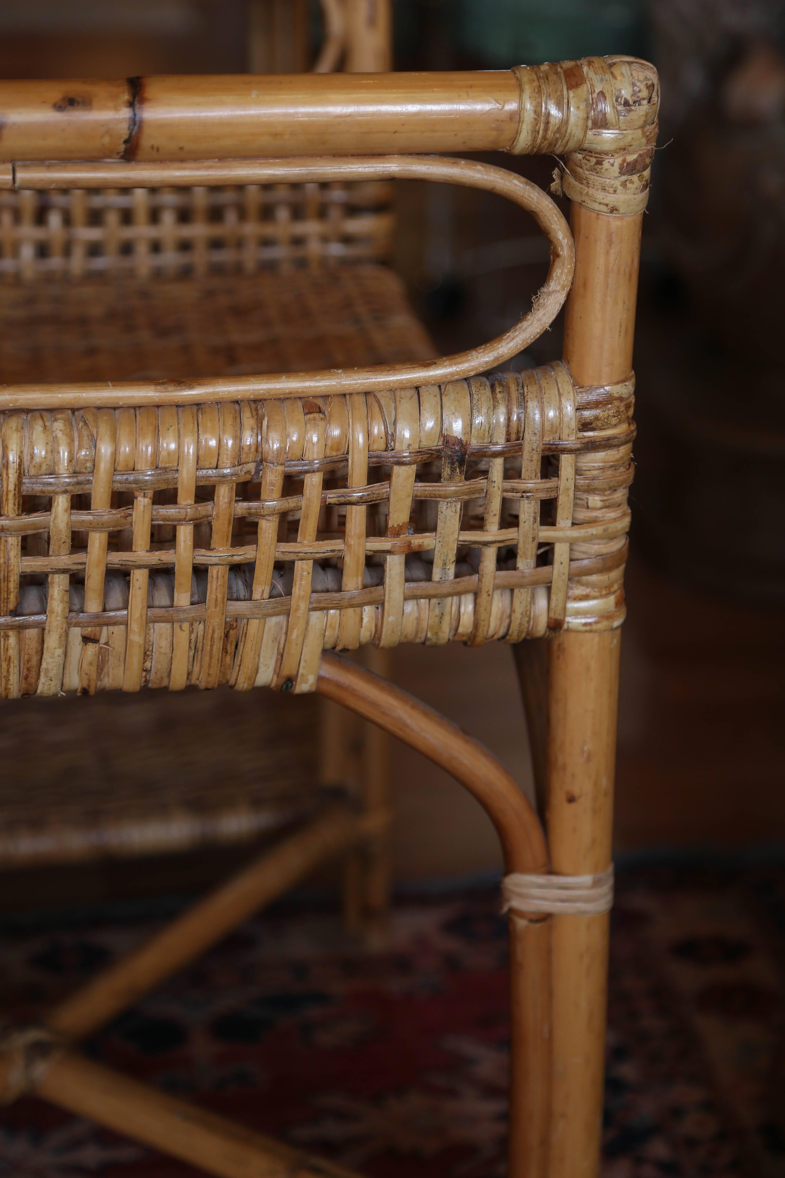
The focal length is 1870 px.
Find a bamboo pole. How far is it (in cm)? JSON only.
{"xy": [208, 921], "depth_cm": 127.9}
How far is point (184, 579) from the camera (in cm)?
82.7
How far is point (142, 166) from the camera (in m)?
0.797
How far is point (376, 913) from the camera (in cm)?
143.6
